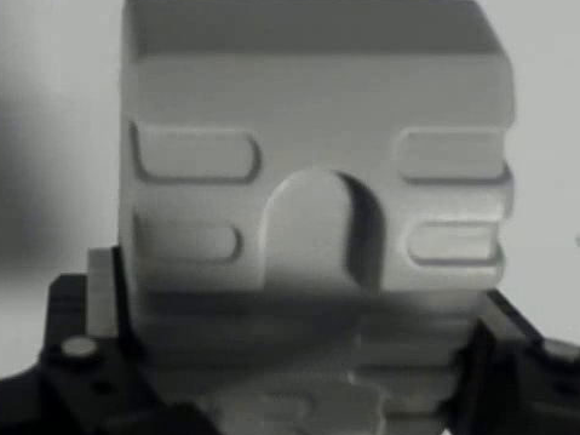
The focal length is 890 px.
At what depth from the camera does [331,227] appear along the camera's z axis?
13.3cm

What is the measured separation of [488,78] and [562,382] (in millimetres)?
43

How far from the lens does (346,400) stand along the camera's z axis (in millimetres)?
147

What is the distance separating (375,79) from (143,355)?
5.4 centimetres

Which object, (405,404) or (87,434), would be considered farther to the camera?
(405,404)

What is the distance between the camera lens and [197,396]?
0.14 m

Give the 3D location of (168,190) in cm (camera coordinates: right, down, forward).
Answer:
(-1.7, -0.4, 12.5)

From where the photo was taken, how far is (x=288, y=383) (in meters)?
0.14

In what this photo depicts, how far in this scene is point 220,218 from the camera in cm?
12.8

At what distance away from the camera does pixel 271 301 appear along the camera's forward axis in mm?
136

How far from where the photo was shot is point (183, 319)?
0.13 metres

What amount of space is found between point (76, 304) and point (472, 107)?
0.07m

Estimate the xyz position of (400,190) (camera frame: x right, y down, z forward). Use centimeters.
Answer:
(1.5, -0.4, 13.1)

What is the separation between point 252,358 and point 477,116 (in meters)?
0.05

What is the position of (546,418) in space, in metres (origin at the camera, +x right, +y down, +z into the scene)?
(0.030, 0.024, 0.115)

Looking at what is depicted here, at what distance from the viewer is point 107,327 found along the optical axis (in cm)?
13.1

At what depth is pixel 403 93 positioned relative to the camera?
0.13m

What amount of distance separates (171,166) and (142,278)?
0.02m

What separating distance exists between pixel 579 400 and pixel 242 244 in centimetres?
4.9

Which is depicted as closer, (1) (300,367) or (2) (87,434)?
(2) (87,434)
